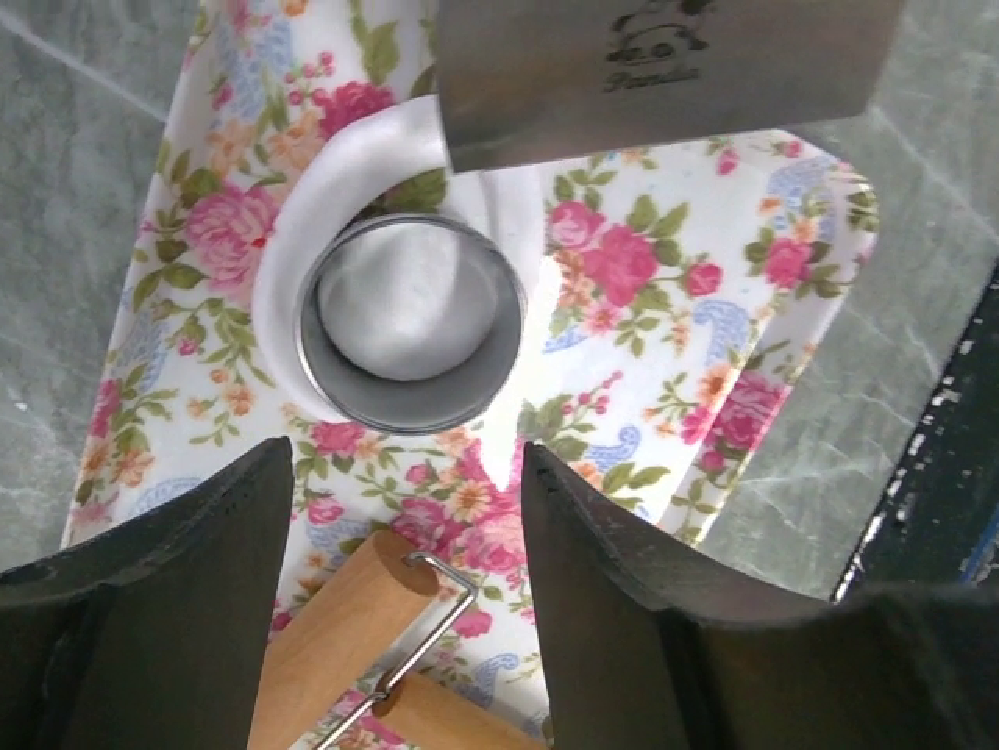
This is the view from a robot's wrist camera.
Between the floral tray @ (771, 266) and the white dough @ (303, 235), the one farther from the gripper's fingertips is the floral tray.
In the photo, the floral tray @ (771, 266) appears, relative to the wooden rolling pin @ (341, 624), more to the right.
In image terms, the vertical direction the floral tray @ (771, 266) must move to reach the wooden rolling pin @ (341, 624) is down.
